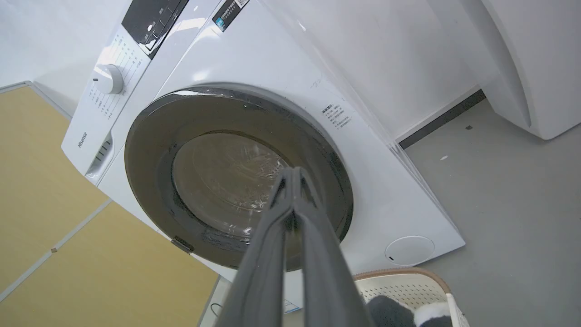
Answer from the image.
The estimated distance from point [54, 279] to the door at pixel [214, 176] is eighty-four centimetres.
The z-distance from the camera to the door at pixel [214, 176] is fifty-four centimetres.
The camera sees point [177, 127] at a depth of forty-one centimetres.
